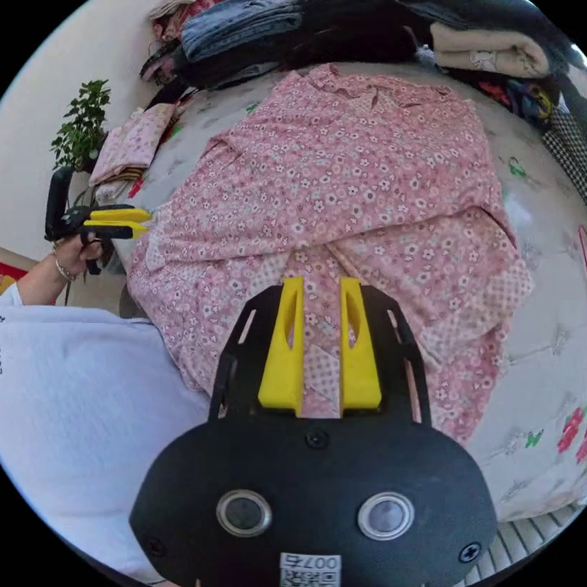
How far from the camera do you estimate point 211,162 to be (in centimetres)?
28.1

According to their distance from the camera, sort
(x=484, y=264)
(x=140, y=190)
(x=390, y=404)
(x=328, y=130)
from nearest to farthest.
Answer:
(x=390, y=404) < (x=484, y=264) < (x=328, y=130) < (x=140, y=190)

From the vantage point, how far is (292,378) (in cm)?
6.7

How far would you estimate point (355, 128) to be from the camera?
0.645 feet

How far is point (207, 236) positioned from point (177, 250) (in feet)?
0.19

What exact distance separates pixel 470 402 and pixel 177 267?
1.237 ft

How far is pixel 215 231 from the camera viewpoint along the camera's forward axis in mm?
236

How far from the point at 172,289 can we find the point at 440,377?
0.31 metres

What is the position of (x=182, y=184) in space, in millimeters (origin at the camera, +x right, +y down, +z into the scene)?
(-204, -190, 298)

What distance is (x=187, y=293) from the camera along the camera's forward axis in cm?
22.5

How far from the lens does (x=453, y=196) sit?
145 mm

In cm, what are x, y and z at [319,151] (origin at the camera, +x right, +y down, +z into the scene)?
(2.9, -17.3, 20.6)

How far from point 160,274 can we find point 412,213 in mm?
331

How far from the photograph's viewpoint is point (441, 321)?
14.4 cm

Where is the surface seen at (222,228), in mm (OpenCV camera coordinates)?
(-89, -79, 232)

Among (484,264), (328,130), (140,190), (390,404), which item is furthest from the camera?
(140,190)

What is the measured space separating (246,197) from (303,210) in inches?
3.33

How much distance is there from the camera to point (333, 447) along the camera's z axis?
0.142 feet

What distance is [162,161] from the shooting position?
377 mm

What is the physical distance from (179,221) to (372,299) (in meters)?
0.31

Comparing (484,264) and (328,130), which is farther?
(328,130)

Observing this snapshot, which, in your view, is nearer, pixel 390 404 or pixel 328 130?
pixel 390 404

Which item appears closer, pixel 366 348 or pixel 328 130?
pixel 366 348
